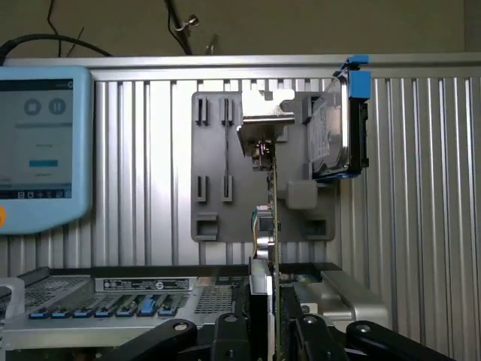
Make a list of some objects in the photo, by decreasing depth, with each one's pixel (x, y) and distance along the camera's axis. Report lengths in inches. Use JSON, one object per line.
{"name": "gray plastic holder", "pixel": [226, 190], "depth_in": 16.0}
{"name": "light blue tablet", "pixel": [46, 113], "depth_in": 15.8}
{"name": "hard drive", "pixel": [337, 131], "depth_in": 11.8}

